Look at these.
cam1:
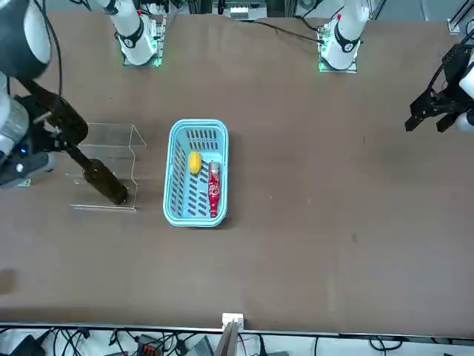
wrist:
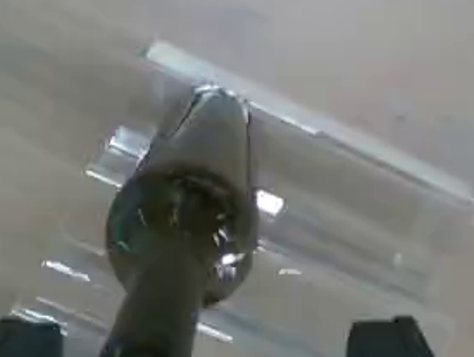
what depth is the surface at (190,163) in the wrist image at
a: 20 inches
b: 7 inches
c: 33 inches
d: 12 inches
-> d: 12 inches
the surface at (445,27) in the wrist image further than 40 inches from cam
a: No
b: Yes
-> a: No
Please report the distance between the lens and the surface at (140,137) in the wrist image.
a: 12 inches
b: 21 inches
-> b: 21 inches
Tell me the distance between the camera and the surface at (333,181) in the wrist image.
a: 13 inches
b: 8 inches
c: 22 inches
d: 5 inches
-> c: 22 inches
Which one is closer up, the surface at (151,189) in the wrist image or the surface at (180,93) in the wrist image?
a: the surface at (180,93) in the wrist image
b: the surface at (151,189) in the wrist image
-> b: the surface at (151,189) in the wrist image
